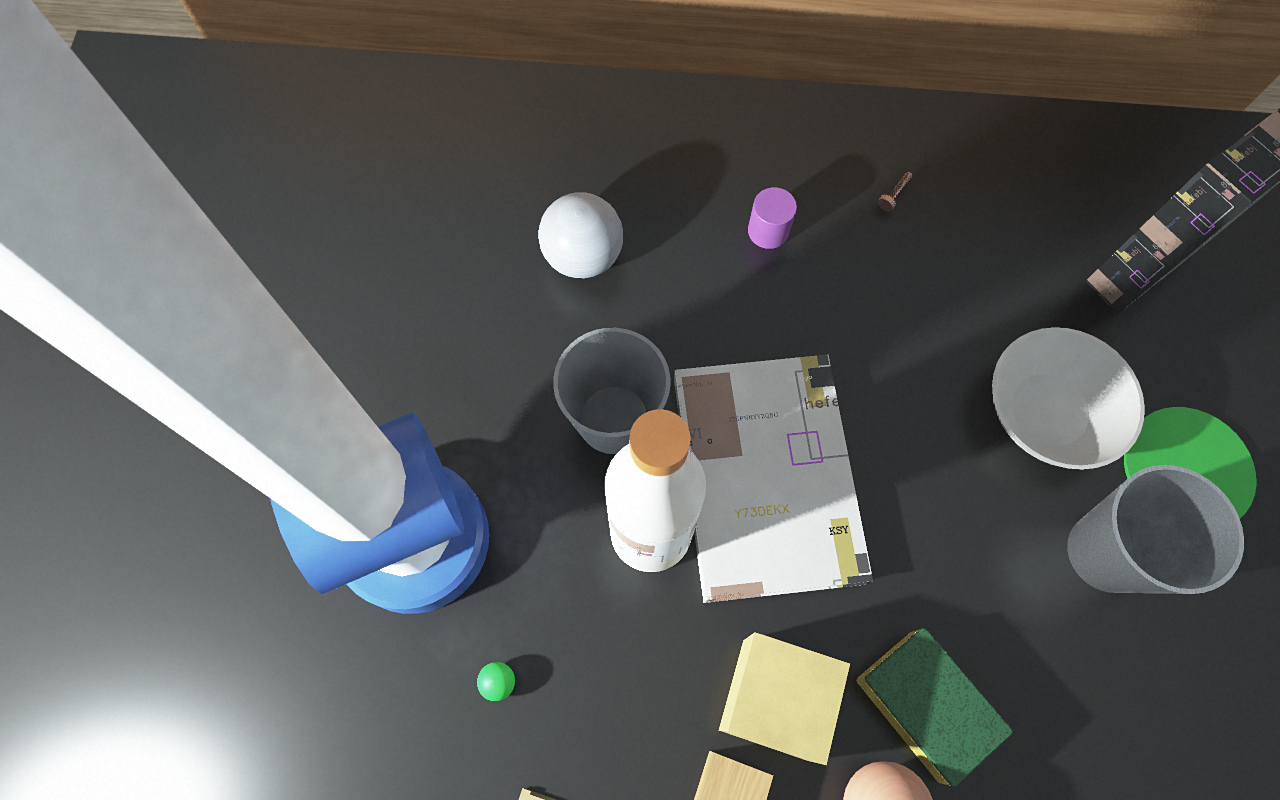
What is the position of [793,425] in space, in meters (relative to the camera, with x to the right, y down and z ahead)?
(0.115, 0.019, 0.665)

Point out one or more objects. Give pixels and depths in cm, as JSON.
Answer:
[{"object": "bolt", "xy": [889, 199], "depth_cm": 73.5}, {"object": "sponge", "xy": [934, 707], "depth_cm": 58.6}]

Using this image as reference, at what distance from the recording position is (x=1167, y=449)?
675 millimetres

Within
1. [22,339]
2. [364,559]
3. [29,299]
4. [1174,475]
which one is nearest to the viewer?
[29,299]

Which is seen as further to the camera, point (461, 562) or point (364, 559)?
point (461, 562)

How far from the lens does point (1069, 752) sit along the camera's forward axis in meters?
0.60

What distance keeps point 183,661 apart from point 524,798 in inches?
10.18

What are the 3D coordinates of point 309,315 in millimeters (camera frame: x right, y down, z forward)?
(-265, -68, 712)

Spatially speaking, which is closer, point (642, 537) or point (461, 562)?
point (642, 537)

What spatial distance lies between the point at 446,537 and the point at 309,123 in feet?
1.46

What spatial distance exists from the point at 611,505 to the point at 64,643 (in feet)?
1.37

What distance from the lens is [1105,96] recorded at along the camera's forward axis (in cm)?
101.3

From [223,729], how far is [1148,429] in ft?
2.32

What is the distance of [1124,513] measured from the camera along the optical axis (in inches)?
25.45

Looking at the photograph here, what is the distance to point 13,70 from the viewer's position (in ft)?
0.64

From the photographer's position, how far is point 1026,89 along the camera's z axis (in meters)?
1.01

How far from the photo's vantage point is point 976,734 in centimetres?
58.1

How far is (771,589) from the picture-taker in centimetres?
62.4
